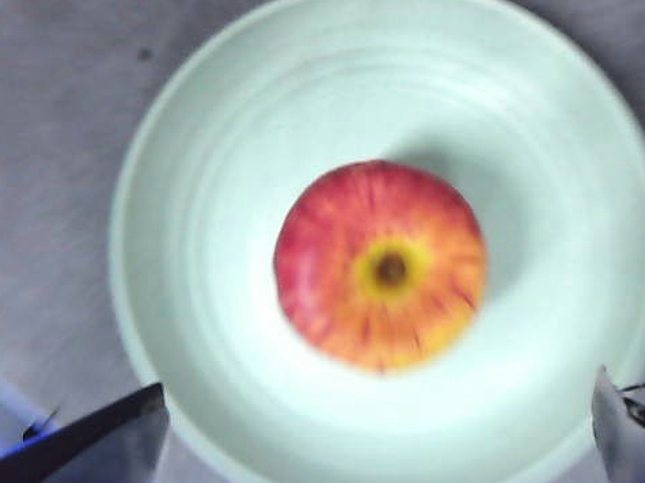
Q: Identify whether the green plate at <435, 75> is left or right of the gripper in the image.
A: Right
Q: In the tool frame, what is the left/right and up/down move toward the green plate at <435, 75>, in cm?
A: Right 1.8 centimetres and up 6.2 centimetres
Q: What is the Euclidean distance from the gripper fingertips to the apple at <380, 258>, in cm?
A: Around 5.7 centimetres
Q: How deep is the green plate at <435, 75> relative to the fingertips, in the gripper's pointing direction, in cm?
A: Around 12.3 centimetres
